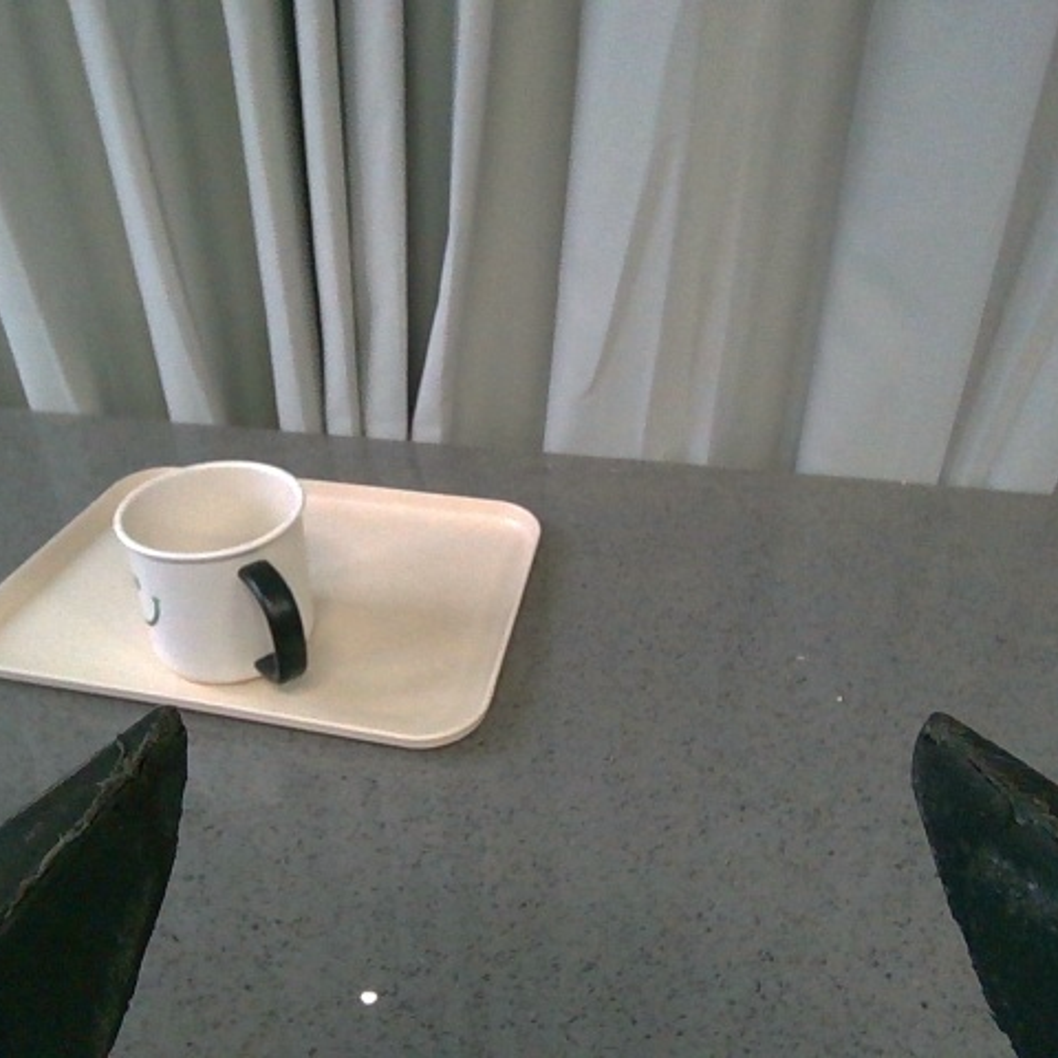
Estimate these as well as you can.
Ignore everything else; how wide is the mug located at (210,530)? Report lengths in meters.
0.084 m
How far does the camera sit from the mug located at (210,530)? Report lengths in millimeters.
499 mm
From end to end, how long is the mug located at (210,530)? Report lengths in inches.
4.8 in
